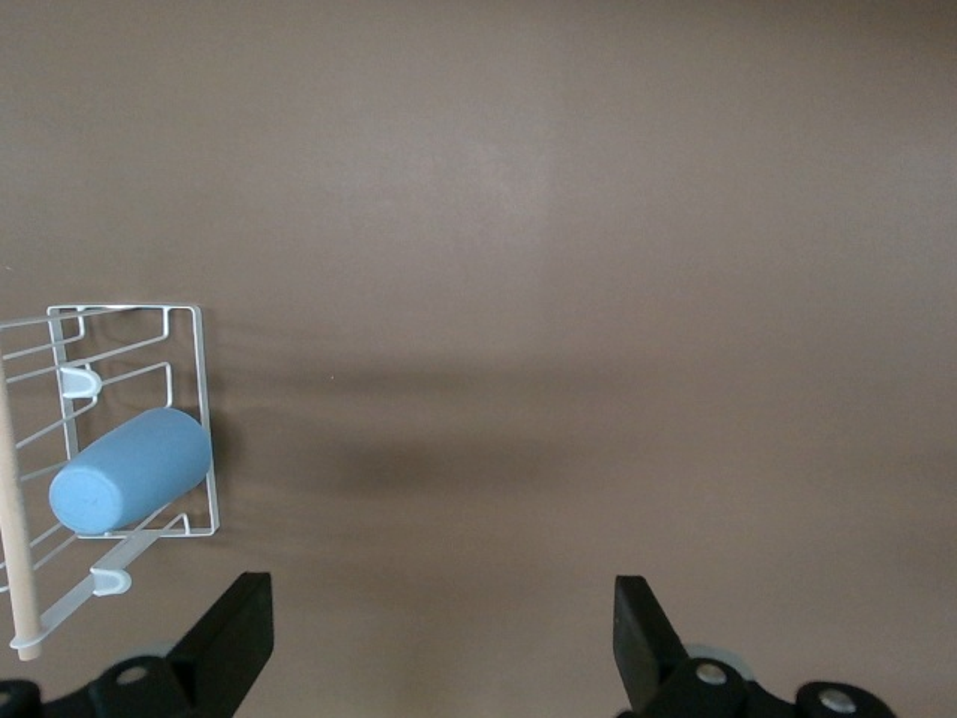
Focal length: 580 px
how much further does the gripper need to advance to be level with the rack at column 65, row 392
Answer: about 0.23m
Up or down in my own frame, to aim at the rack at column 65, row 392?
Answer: up
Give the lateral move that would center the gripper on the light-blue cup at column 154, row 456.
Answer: left 0.25m
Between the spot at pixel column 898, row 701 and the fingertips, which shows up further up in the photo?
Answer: the fingertips
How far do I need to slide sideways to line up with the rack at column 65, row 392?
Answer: left 0.28m
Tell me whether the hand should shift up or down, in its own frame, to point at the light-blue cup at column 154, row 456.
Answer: down
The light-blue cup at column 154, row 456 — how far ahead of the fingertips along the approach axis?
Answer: about 0.28m
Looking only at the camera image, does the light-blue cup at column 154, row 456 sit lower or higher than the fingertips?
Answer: higher
